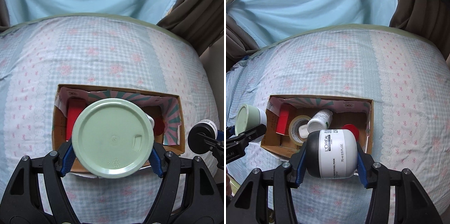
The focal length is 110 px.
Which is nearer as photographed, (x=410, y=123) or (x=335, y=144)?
(x=335, y=144)

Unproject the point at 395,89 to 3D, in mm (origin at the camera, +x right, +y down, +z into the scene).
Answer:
(197, -79, 318)

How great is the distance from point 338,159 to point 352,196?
278 mm

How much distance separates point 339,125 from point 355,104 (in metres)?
0.089

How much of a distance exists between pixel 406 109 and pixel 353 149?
0.298 m

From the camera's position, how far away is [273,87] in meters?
0.415

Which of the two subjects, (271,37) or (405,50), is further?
(271,37)

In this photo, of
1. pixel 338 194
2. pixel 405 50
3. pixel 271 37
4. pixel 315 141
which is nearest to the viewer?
pixel 315 141

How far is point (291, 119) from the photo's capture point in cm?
32.9

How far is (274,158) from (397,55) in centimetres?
64.6

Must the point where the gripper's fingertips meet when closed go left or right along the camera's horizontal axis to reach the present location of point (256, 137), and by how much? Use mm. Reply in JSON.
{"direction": "left", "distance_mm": 109}

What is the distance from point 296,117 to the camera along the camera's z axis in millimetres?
314

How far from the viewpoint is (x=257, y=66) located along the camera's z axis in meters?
0.514

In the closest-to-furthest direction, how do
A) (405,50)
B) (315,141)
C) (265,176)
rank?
(265,176)
(315,141)
(405,50)

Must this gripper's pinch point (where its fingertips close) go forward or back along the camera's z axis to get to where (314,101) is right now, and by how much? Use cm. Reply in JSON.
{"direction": "forward", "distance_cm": 16.0}

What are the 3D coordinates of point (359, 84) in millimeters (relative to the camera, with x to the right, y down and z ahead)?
(72, -93, 346)

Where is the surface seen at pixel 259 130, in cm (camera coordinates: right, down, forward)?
(-12.1, 2.7, 12.8)

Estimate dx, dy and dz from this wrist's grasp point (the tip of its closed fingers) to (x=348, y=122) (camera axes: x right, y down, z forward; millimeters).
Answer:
(40, -12, 191)

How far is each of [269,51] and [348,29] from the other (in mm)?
522

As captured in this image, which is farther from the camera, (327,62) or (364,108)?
(327,62)

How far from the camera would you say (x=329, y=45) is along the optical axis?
1.373 feet

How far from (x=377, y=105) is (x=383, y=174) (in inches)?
11.00

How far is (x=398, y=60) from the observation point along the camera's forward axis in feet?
1.130

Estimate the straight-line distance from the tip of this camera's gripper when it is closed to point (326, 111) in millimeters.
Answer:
173

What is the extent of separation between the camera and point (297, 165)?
0.072 meters

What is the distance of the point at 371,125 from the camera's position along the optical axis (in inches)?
8.62

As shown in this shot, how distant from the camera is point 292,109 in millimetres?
334
